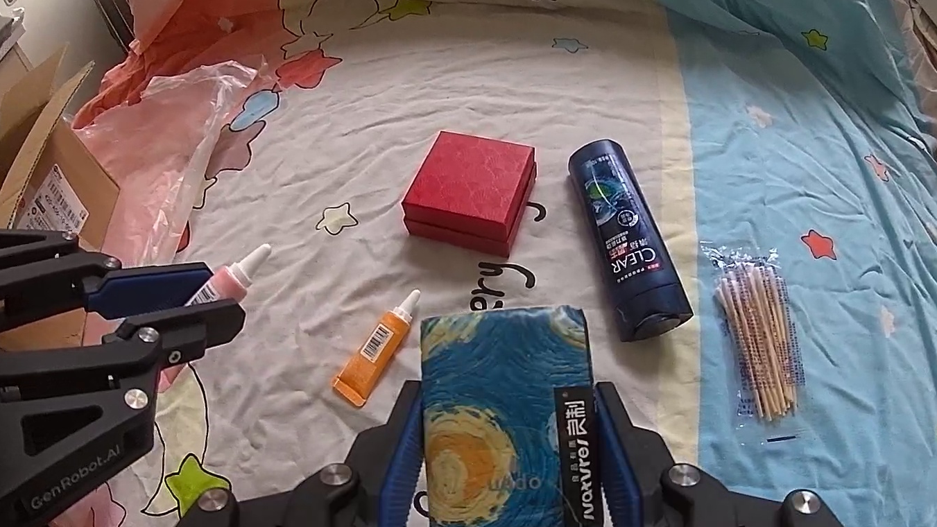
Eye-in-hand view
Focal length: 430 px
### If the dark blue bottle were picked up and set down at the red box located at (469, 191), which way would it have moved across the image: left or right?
left

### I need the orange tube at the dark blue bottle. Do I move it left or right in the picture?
right

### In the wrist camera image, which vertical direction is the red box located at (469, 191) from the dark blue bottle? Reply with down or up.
up

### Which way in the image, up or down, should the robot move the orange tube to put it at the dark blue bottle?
up

